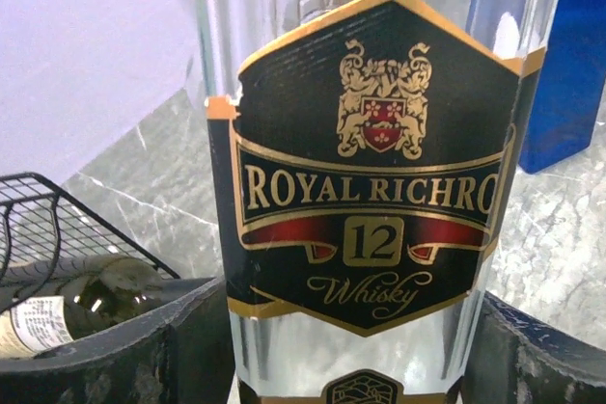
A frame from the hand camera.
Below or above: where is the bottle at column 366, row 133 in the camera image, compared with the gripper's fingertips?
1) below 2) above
2)
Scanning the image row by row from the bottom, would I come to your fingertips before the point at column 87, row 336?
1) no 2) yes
1)
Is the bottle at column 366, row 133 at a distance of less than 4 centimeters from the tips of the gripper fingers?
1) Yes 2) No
2)
